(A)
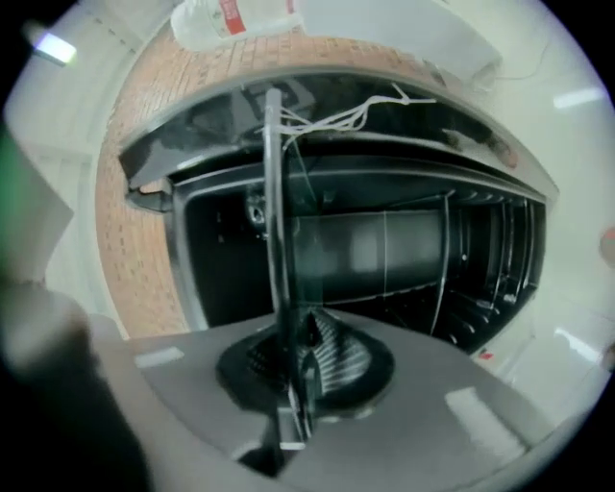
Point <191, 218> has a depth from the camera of 11.6 cm.
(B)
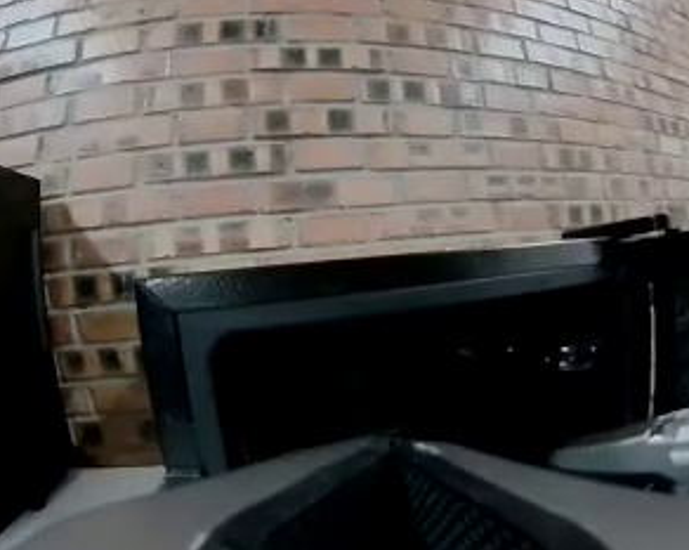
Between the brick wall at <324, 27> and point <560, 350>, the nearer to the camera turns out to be point <560, 350>.
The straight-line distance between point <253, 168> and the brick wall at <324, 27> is 29.2 cm.
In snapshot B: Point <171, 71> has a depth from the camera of 52.3 cm.
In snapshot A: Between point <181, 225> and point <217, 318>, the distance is 10.8 cm.
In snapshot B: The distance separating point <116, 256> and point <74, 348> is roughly 16.9 cm.
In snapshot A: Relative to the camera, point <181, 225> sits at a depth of 11.2 cm.
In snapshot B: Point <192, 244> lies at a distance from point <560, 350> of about 51.4 cm.
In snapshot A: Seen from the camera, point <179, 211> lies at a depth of 10.9 cm.
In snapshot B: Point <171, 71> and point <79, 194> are 25.0 cm apart.
